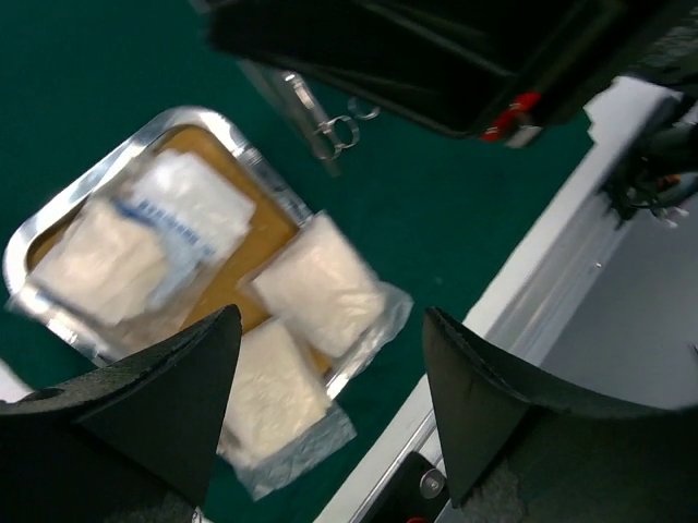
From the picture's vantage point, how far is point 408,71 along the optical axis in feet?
0.401

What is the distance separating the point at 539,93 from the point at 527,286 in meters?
0.408

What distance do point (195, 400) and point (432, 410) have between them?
371mm

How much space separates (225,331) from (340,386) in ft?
0.852

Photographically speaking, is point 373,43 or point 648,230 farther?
point 648,230

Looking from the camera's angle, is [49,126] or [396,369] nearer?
[49,126]

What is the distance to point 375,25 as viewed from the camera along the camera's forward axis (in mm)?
109

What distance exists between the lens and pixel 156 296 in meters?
0.307

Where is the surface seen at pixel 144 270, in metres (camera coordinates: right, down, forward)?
(-0.141, 0.003, 0.297)

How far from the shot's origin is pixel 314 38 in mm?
110

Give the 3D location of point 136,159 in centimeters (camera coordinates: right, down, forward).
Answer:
(-14.4, -7.3, 29.2)

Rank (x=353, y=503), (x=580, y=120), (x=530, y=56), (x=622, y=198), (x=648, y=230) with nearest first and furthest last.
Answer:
(x=530, y=56), (x=353, y=503), (x=580, y=120), (x=622, y=198), (x=648, y=230)

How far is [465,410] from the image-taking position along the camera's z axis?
3.82 inches

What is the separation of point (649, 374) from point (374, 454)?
17.56 inches

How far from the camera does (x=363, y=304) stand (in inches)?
14.18

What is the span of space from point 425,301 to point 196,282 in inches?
8.59

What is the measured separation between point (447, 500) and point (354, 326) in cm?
22.9

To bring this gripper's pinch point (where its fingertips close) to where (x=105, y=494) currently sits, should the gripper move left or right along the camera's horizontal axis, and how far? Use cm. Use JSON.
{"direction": "left", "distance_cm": 3.4}

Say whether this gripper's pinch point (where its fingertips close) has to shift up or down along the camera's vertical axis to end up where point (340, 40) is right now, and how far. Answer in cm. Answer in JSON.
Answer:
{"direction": "up", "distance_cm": 7.6}

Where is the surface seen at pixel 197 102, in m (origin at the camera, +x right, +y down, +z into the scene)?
(-0.116, -0.127, 0.332)

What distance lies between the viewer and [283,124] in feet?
1.186

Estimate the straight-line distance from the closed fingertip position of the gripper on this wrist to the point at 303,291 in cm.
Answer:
19.9

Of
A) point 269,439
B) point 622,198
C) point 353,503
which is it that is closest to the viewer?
point 269,439

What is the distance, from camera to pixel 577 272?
531 millimetres

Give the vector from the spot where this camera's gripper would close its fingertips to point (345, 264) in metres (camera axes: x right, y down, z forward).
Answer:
(0.004, -0.019, 0.200)

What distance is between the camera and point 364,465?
1.325ft
